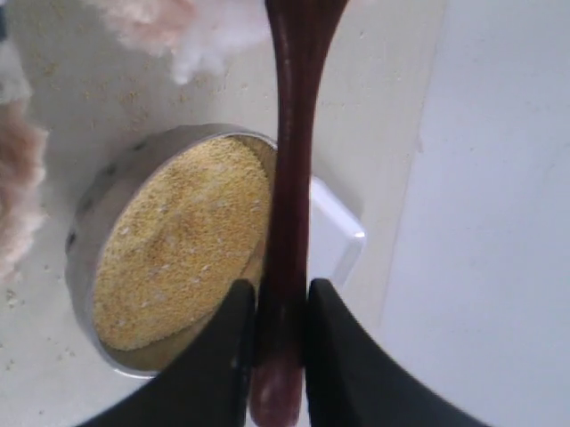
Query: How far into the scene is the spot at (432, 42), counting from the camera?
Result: 49.0 cm
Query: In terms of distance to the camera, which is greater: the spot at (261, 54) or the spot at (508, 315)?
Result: the spot at (508, 315)
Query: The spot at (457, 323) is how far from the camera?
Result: 60.2 cm
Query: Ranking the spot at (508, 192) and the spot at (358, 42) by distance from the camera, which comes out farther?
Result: the spot at (508, 192)
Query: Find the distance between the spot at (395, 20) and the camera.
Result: 41.5 cm
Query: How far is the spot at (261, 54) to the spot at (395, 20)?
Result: 18.2 cm
